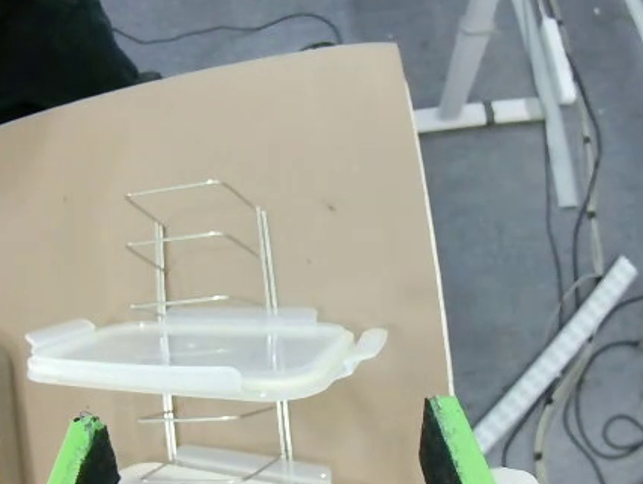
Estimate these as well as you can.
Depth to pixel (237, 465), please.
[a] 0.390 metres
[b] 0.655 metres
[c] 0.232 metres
[a] 0.390 metres
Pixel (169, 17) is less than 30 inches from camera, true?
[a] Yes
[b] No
[b] No
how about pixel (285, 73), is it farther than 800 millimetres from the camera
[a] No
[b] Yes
[a] No
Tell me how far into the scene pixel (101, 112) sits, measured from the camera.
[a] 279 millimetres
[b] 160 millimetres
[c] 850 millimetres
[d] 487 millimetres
[d] 487 millimetres
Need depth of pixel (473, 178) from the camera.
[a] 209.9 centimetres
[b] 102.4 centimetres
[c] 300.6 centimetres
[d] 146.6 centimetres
[d] 146.6 centimetres
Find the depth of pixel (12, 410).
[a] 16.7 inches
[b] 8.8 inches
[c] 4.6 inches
[a] 16.7 inches
